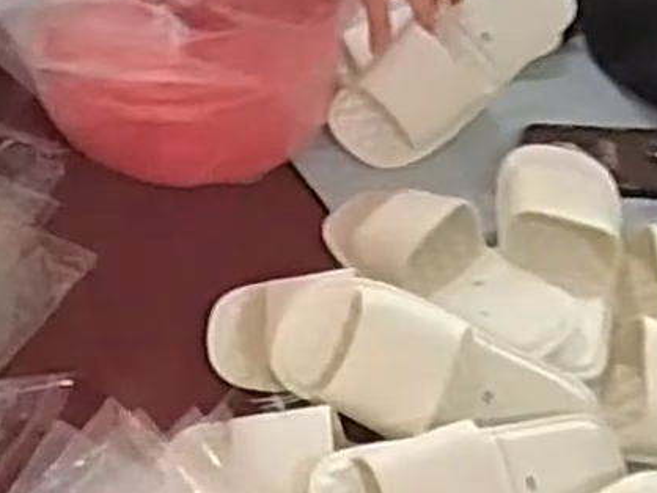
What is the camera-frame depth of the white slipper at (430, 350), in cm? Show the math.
Opposite edges: (316, 283), (593, 413)
Physical size parallel to the image plane ≈ 21.9 cm
Size in the image = √((593 − 316)² + (413 − 283)²) = 306 px
Focal length ≈ 1030 px
Depth = focal length × physical size ÷ size in the image = 1030 × 21.9 ÷ 306 = 73.7 cm
